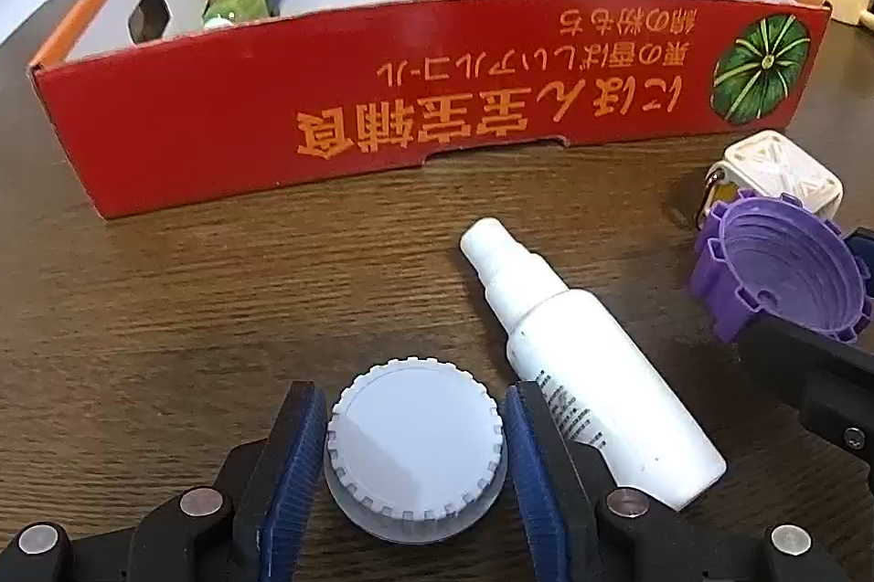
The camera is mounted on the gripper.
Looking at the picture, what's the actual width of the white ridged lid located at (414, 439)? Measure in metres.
Around 0.035m across.
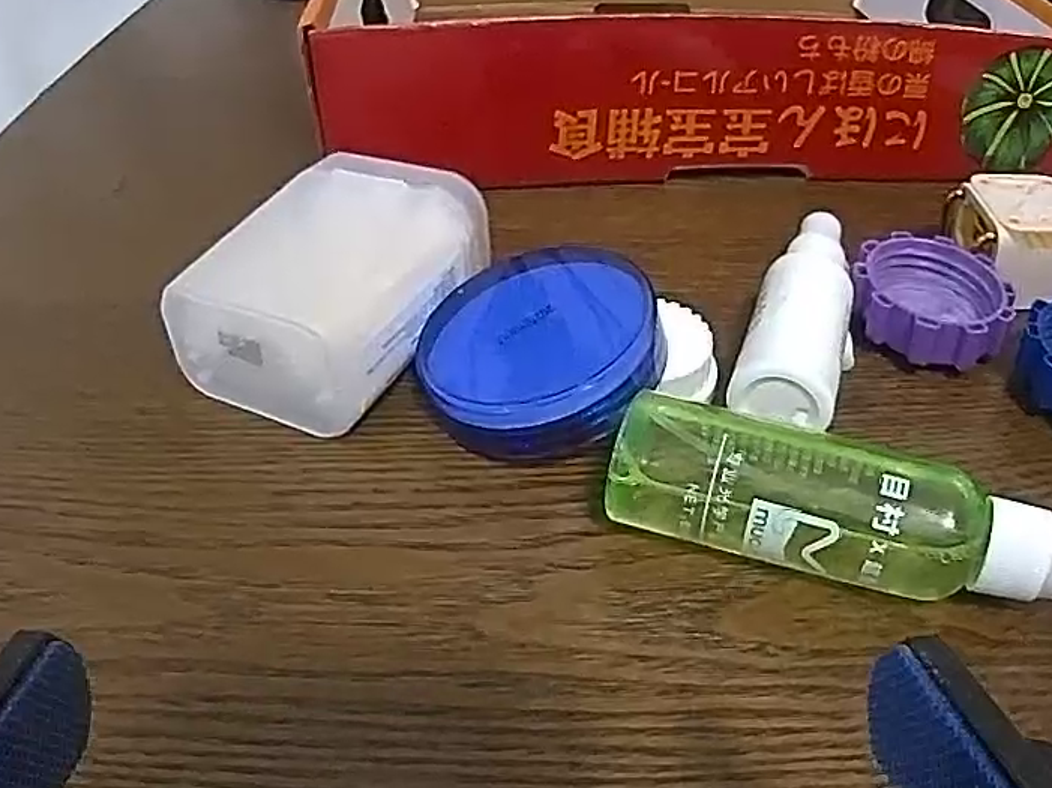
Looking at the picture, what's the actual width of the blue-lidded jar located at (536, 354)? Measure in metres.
Around 0.063m across.
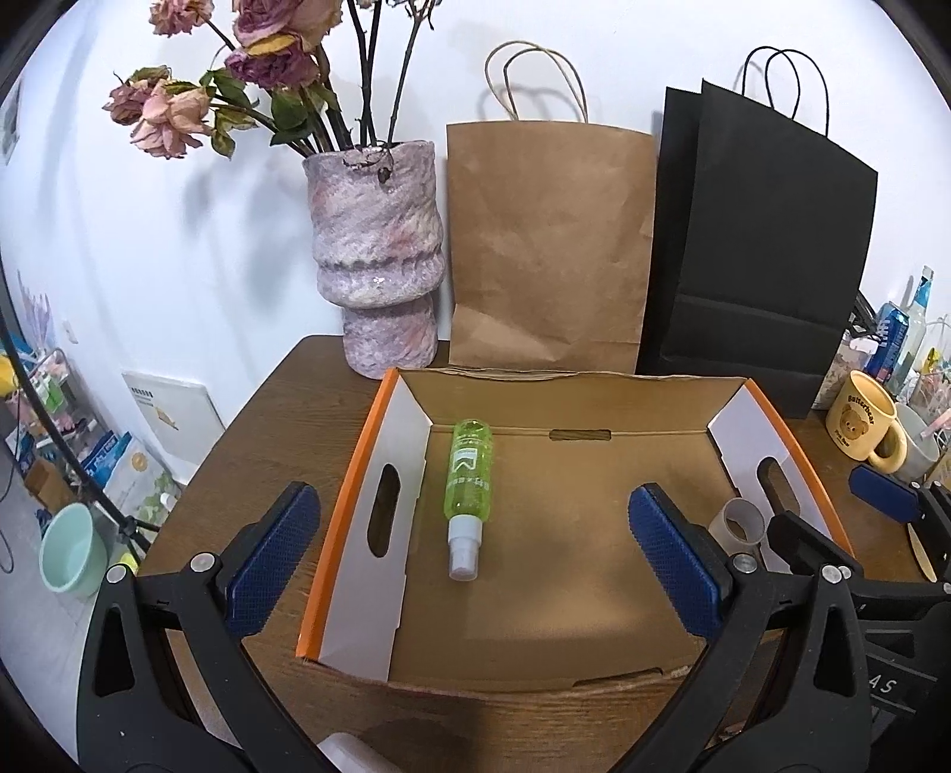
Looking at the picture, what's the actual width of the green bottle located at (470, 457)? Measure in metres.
Around 0.030m across.
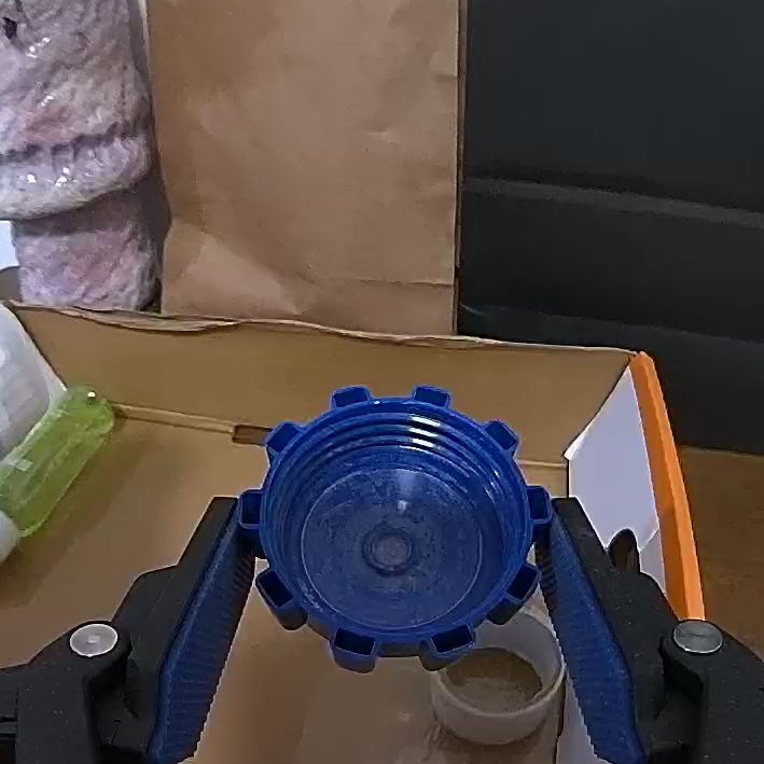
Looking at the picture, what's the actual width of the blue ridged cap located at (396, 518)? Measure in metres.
Around 0.049m across.
